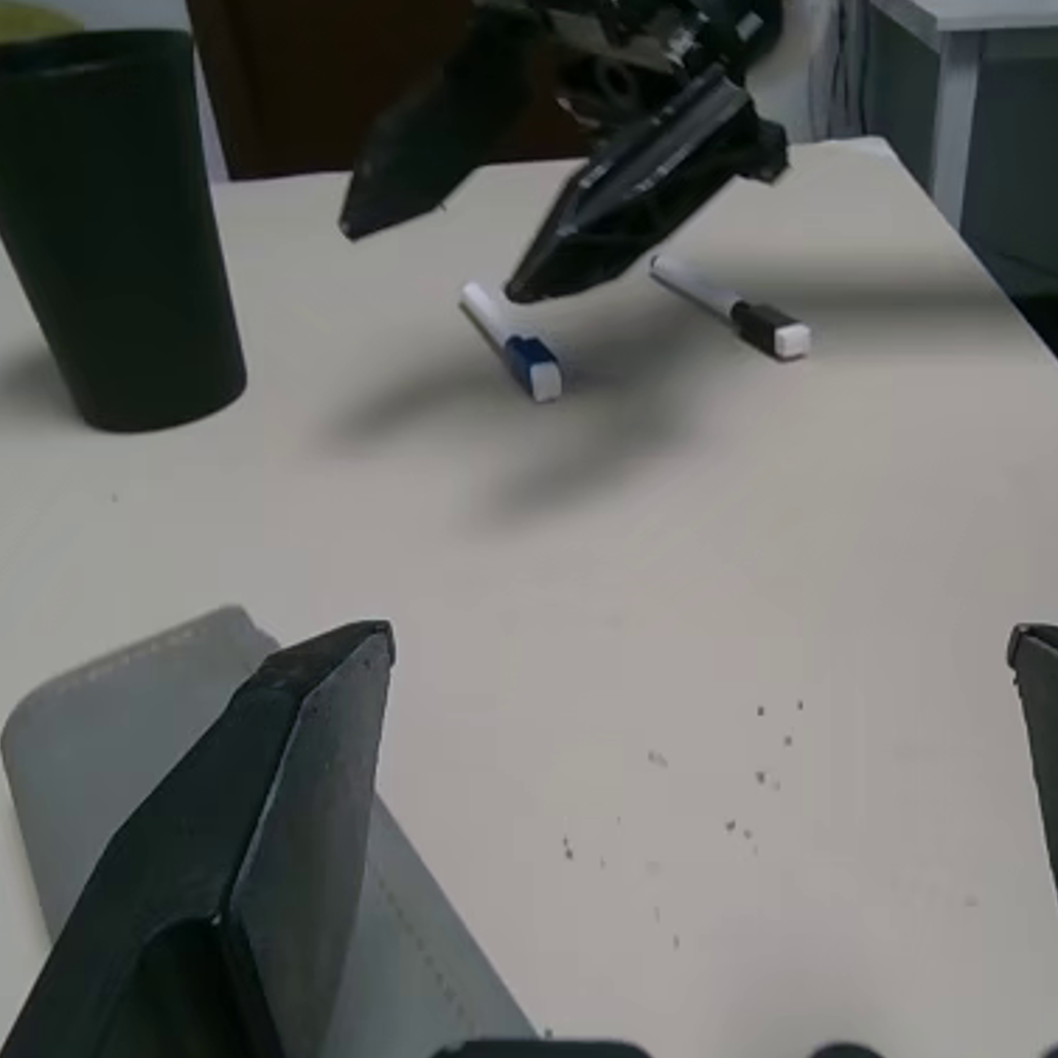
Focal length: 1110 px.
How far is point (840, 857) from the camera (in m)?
0.219
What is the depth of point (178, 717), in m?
0.242
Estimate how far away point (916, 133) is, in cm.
180.5
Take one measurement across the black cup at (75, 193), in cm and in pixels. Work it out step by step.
Physical size ≈ 14.8 cm
Edge pixels: (50, 37), (114, 430)
Apparent size = sqrt((114 - 50)^2 + (430 - 37)^2) = 398 px
